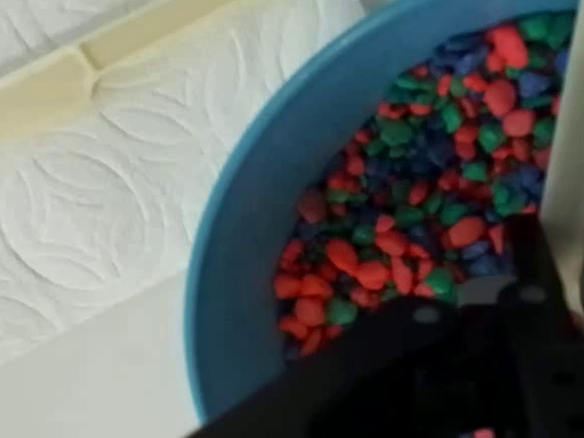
**Question:** Not the pixel distance, the real one: how far is the point at 521,144 from the point at 355,386?
**Answer:** 8.8 cm

**Question:** please estimate depth for the point at 525,430
**Answer:** 8.7 cm

**Question:** I'd like the distance from the camera to the point at 137,410.
**Answer:** 26.5 cm

